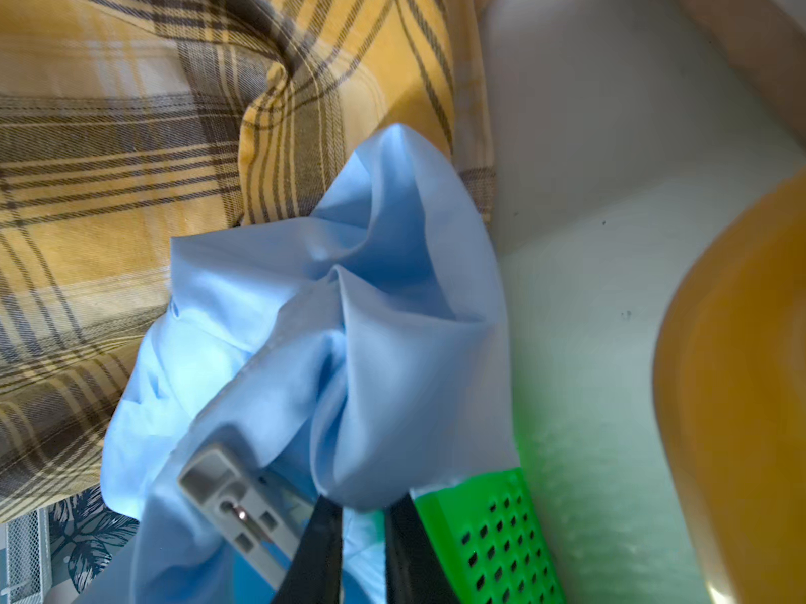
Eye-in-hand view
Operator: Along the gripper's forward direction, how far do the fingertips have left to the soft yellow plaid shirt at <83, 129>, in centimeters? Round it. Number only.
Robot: 14
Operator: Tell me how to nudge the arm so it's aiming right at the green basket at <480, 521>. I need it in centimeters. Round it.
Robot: right: 5, down: 5
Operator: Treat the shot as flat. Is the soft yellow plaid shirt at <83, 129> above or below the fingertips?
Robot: above
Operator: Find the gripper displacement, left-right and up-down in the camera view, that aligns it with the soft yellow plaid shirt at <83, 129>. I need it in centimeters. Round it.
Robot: left: 15, up: 8
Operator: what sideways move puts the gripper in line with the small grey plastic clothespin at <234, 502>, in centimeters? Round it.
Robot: left: 3
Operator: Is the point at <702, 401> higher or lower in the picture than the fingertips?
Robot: higher
